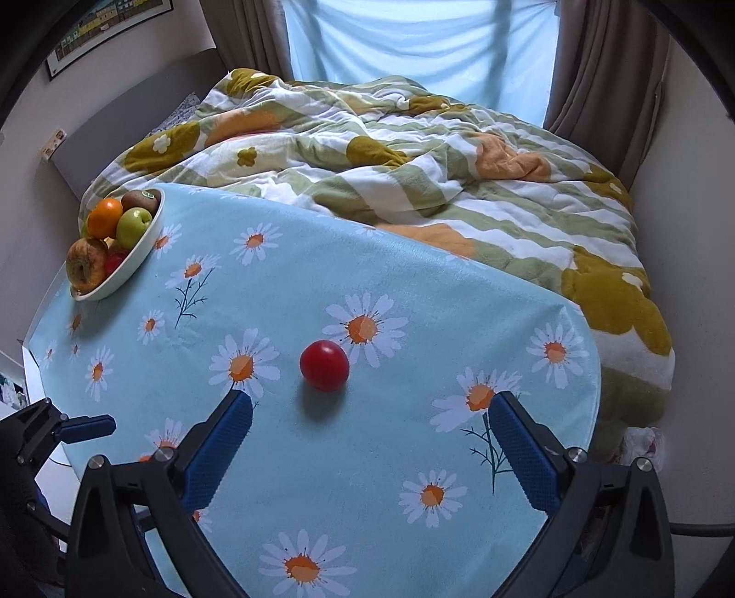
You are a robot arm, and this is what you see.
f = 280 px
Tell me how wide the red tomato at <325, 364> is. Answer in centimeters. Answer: approximately 3.1 cm
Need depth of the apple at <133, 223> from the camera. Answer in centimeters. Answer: approximately 24.1 cm
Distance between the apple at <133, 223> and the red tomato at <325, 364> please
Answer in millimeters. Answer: approximately 302 mm
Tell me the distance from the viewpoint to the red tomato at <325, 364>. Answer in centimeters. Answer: approximately 17.2 cm
